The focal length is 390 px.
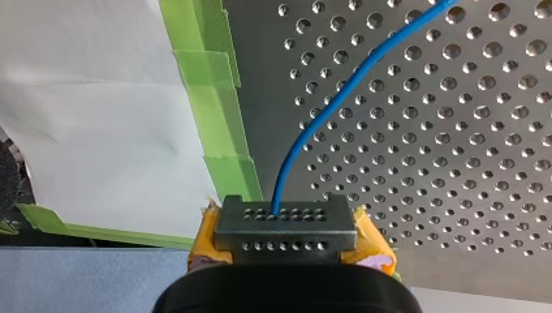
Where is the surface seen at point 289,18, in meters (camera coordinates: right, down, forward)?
(0.007, -0.087, 0.229)

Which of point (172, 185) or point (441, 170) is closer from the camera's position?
point (441, 170)

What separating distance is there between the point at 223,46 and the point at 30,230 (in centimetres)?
43.1

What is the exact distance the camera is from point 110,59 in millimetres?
293

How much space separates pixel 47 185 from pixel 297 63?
35.2cm

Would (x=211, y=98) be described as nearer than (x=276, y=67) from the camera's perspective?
No

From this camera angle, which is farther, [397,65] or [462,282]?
[462,282]

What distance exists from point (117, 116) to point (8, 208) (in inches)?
7.81

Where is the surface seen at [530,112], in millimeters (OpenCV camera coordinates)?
(147, -32, 229)

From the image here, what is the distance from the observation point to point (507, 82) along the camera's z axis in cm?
22.1

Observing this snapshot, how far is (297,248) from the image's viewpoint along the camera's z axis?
0.366 ft

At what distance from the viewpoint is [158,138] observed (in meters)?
0.33

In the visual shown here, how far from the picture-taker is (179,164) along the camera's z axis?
349 millimetres

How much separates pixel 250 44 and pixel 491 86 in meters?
0.14

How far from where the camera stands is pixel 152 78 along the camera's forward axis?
291 millimetres

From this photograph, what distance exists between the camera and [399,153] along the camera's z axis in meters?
0.28

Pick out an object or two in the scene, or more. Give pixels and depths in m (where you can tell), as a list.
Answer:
- perforated table (456, 150): 0.264 m
- blue cable (306, 133)

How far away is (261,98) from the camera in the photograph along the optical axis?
274 mm
